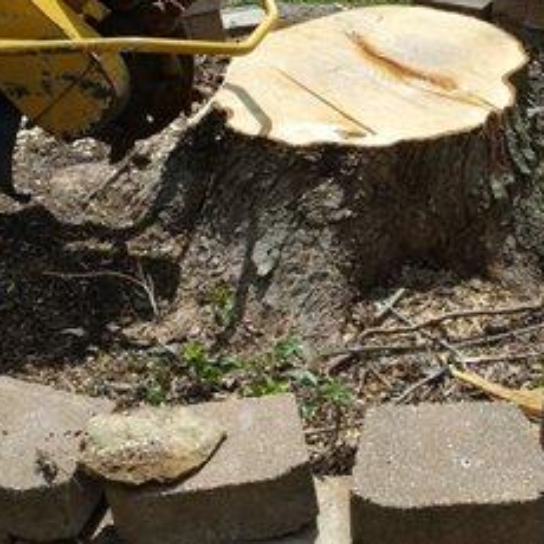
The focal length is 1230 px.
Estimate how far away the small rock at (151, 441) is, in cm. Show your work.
Opposite edges: (79, 445), (223, 441)
Physical size ≈ 31.4 cm
Apparent size = √((223 − 79)² + (445 − 441)²) = 144 px
Distance = focal length × physical size / apparent size = 1230 × 31.4 / 144 = 268.2 cm
